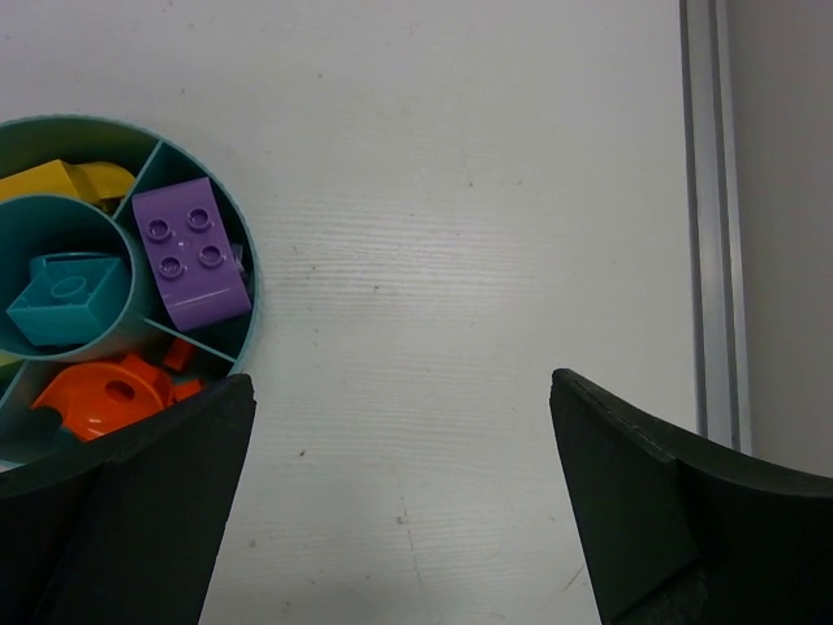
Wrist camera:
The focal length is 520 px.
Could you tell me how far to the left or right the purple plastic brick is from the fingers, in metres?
0.084 left
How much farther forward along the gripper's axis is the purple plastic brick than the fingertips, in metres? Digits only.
0.063
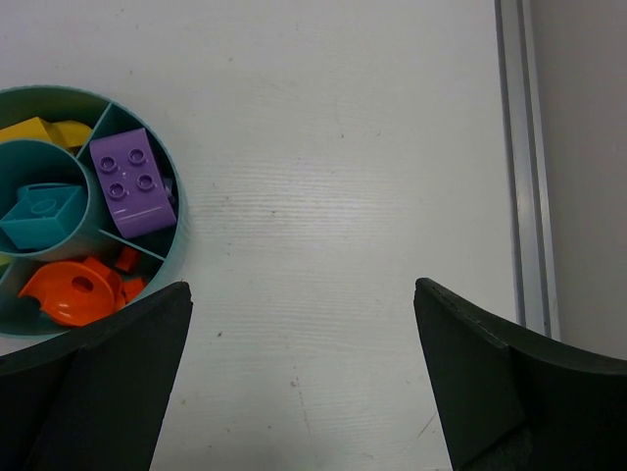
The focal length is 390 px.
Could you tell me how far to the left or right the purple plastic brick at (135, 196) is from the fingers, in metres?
0.096 left
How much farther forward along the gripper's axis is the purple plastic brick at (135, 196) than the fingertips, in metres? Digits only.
0.077
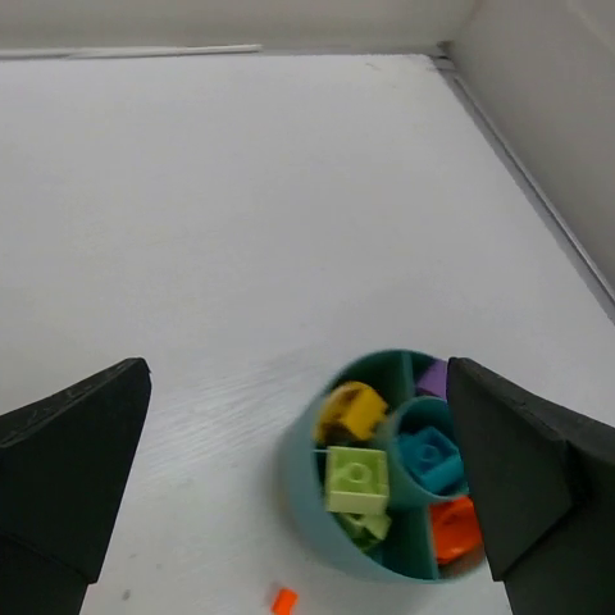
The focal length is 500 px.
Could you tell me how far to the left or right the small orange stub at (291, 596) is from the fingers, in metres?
0.009 left
